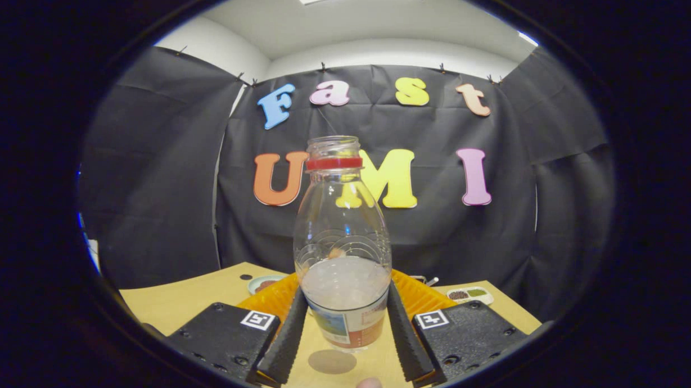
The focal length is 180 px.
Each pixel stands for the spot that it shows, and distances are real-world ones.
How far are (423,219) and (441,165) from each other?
0.284 m

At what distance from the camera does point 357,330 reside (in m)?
0.091

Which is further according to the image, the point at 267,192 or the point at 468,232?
the point at 267,192

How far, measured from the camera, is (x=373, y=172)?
0.772 m

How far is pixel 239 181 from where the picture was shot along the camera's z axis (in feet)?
2.979

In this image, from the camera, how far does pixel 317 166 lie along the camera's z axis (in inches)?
3.77

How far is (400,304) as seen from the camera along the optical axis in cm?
8.4

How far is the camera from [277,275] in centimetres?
64.1

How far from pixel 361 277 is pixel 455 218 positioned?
28.40 inches

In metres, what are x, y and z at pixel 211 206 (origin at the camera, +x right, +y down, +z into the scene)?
(-0.796, 0.081, 0.886)

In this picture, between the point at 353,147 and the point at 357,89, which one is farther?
the point at 357,89

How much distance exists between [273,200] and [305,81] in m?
0.913

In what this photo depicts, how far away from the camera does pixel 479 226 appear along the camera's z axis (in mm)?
632

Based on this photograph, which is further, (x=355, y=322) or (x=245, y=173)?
(x=245, y=173)

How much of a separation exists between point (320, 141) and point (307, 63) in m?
1.566

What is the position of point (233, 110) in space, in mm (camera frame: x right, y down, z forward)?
(-806, -696, 1015)

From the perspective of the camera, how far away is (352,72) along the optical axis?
3.049ft

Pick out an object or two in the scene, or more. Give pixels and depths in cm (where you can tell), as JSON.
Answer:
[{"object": "bottle", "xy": [344, 254], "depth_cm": 9.2}, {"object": "table", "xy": [206, 296]}, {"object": "orange ribbed tray", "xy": [273, 296], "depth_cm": 9.2}]
